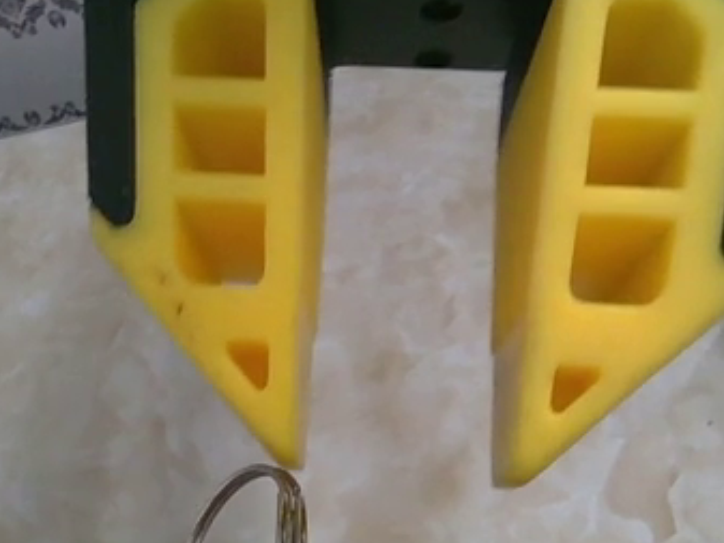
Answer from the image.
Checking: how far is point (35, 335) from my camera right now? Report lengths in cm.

47.1

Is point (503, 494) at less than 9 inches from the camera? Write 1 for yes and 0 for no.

0

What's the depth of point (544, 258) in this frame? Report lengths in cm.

9.7

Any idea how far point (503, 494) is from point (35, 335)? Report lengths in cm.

27.9

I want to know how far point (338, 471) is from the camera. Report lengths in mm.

374

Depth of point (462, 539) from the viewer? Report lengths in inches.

13.4

